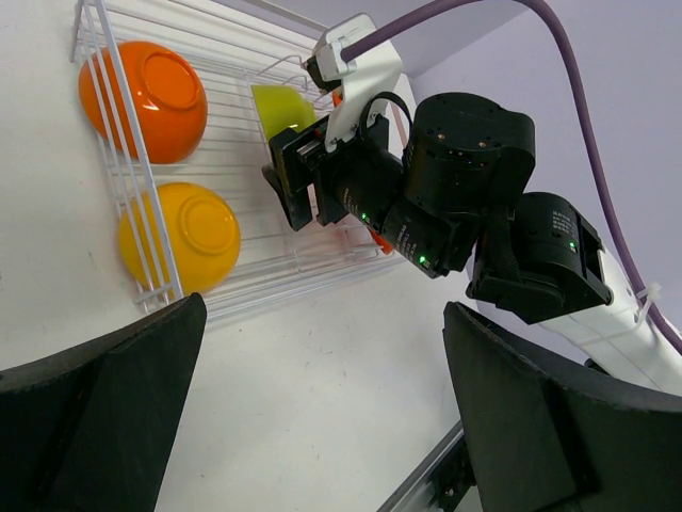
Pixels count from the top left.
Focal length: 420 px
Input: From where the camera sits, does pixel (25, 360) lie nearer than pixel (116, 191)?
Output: yes
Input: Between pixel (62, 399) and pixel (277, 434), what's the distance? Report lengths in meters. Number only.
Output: 0.420
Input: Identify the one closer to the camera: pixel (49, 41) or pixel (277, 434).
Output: pixel (49, 41)
